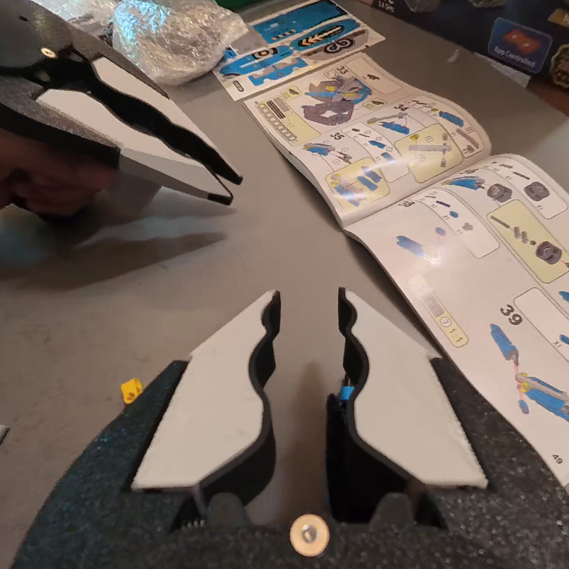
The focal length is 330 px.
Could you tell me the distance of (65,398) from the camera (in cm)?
19.9

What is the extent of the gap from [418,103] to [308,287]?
181 millimetres

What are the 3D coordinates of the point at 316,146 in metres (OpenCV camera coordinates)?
(0.027, -0.102, 0.264)

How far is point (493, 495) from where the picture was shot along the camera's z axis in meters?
0.053

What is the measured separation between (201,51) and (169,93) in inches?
2.08

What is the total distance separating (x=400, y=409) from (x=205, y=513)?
0.156ft

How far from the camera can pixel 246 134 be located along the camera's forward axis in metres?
0.312

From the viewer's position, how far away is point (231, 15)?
34.1cm

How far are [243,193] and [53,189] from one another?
0.125 metres

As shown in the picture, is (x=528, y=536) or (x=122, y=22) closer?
(x=528, y=536)

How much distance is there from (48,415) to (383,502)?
0.212 m

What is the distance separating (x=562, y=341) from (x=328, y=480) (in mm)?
145

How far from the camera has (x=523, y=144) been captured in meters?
0.248

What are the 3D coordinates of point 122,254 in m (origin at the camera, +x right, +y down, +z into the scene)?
(-0.116, -0.019, 0.257)

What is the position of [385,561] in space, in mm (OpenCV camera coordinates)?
(15, 41, 42)

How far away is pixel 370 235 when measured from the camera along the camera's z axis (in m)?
0.211

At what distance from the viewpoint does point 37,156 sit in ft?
0.702

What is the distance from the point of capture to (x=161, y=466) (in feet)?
0.210

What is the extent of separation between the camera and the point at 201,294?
0.735ft
